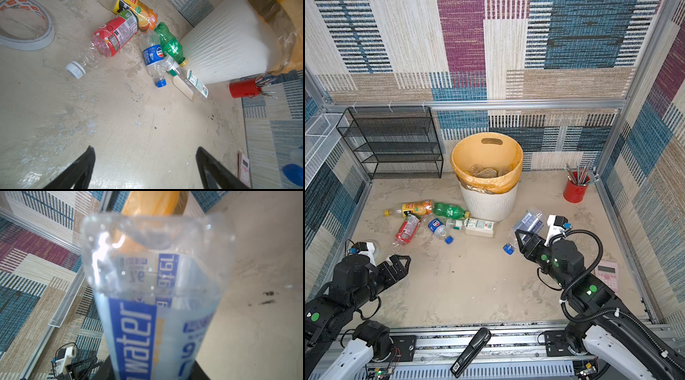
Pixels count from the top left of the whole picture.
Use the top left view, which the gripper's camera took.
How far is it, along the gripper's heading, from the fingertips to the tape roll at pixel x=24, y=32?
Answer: 17 cm
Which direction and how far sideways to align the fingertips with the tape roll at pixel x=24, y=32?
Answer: 23 cm to the left
